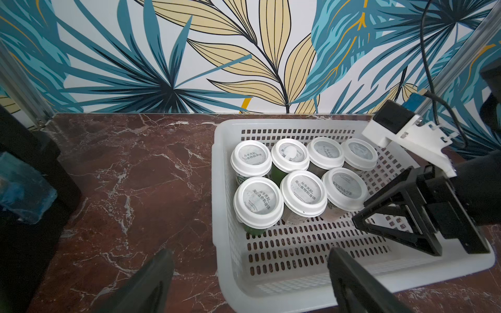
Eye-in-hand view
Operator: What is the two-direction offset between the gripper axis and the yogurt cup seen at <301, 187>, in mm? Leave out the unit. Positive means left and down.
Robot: -82, 80
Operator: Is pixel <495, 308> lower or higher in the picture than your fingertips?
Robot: lower
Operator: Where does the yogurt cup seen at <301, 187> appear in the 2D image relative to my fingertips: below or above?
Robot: above
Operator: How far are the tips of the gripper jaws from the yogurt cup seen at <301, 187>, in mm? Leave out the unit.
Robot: 201
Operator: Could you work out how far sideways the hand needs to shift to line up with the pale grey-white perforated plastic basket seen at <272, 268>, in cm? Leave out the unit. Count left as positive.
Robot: -3.4
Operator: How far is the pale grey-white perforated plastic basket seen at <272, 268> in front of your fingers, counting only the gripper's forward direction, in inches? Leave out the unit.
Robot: 4.1
